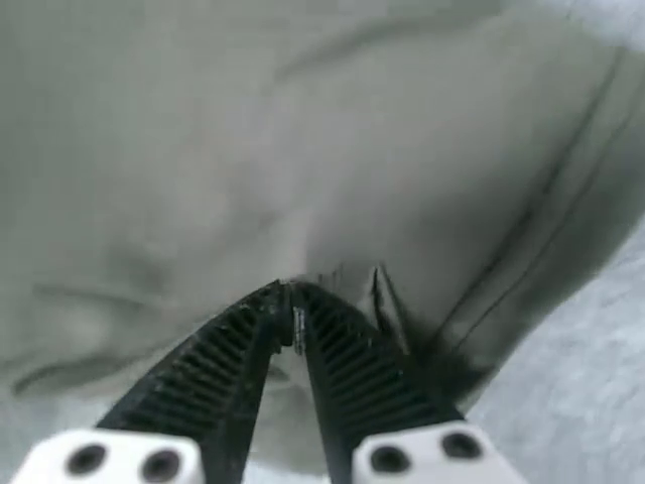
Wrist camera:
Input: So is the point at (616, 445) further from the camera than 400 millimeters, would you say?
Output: nope
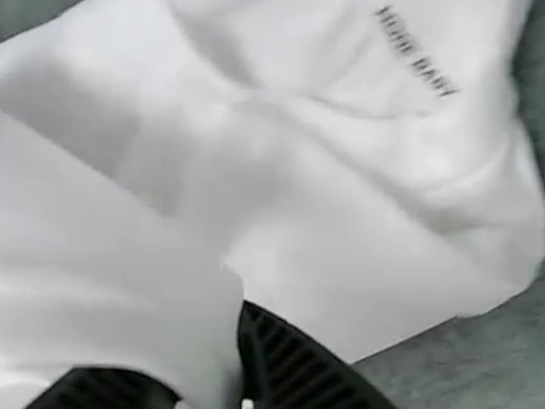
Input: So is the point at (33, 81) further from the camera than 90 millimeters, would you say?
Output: yep
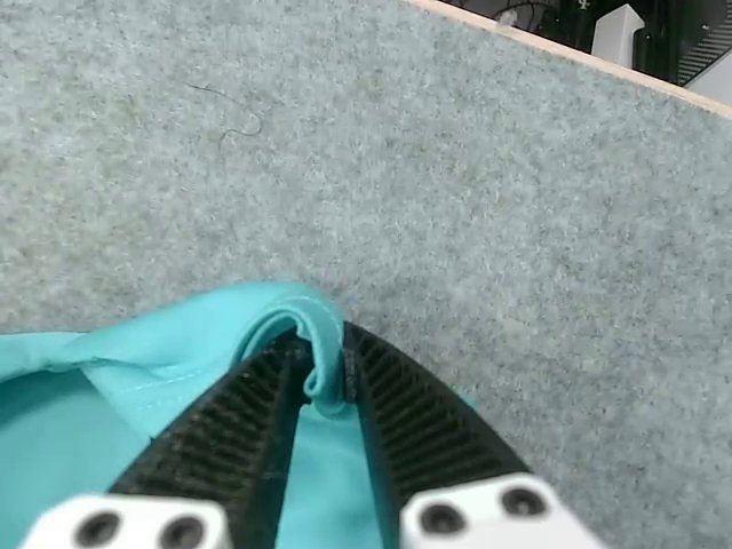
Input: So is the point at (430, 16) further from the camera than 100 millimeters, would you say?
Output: yep
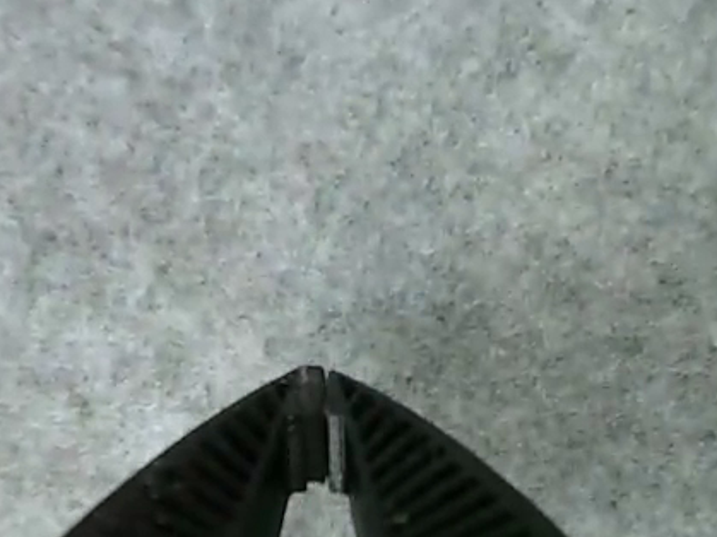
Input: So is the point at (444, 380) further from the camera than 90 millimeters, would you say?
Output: yep
